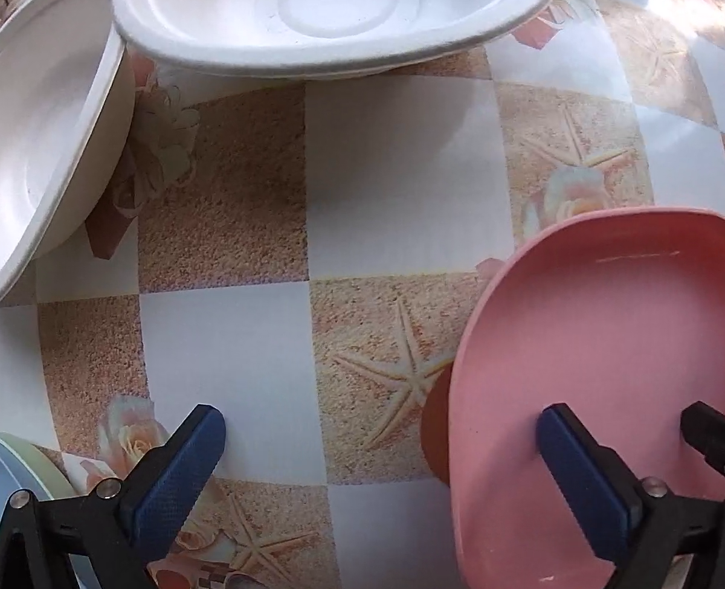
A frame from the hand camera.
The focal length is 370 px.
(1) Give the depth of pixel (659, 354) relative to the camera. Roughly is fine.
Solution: 125 millimetres
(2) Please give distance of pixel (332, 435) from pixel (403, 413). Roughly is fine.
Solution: 28 millimetres
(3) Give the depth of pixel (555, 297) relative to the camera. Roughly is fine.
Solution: 125 millimetres
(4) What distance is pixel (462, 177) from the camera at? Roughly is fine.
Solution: 132 millimetres
